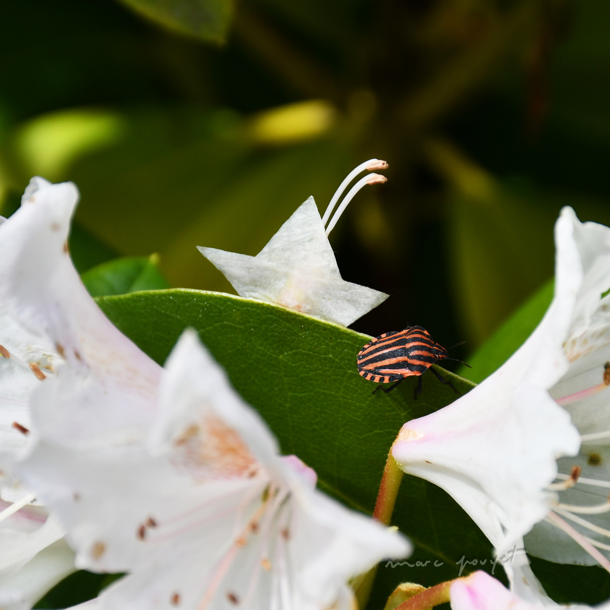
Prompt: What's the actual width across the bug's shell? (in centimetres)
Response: 0.6 cm

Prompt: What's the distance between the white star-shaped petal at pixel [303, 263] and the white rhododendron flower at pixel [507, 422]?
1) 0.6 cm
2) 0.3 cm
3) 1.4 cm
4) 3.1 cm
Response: 4) 3.1 cm

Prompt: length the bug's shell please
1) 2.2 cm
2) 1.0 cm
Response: 2) 1.0 cm

